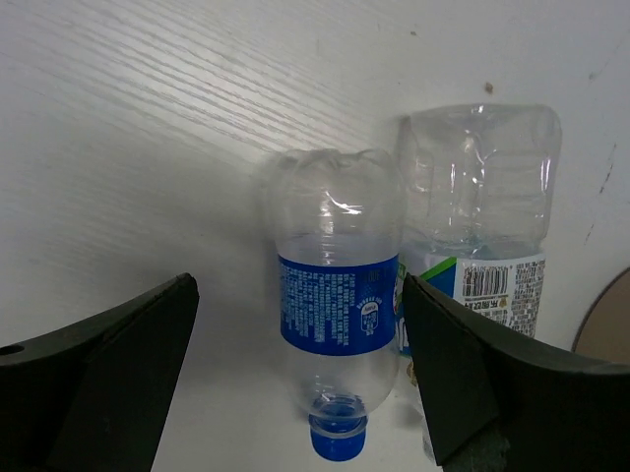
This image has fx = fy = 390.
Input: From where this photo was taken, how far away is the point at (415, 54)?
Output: 203 millimeters
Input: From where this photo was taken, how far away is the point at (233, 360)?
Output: 216 millimeters
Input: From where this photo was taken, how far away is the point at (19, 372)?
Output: 62 millimeters
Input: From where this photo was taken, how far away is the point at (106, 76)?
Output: 171 millimeters
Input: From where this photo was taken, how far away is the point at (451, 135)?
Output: 218 millimeters
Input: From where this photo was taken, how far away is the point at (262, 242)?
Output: 205 millimeters
